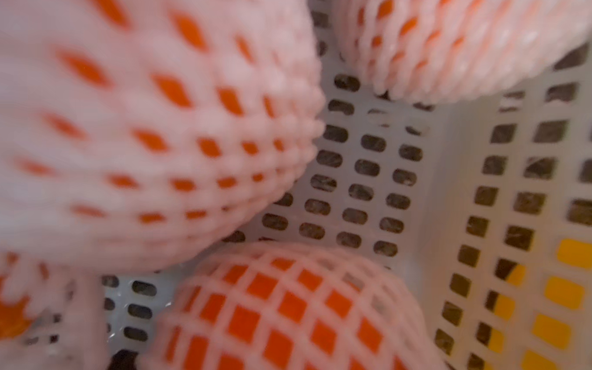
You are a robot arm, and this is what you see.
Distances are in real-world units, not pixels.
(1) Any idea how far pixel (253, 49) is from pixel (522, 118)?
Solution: about 9.0cm
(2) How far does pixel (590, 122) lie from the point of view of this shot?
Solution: about 8.4cm
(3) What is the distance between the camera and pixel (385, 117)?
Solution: about 12.5cm
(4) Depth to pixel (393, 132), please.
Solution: about 12.4cm
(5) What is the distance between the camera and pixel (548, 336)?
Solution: about 8.1cm
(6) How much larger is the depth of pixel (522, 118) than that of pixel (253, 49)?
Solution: about 4.3cm
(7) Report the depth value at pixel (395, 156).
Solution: about 12.4cm
